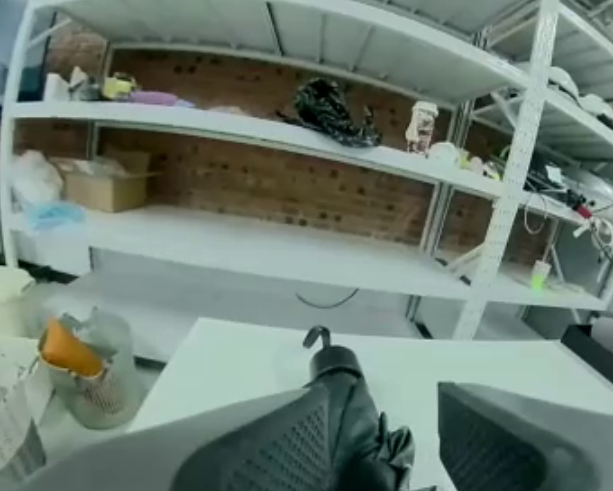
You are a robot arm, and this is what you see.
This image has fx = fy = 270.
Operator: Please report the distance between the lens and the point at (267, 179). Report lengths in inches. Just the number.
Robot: 55.9
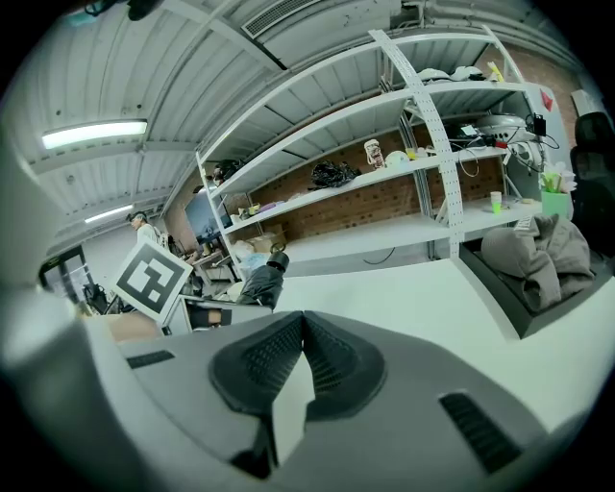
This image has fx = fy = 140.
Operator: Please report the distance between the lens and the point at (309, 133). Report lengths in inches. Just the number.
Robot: 30.6
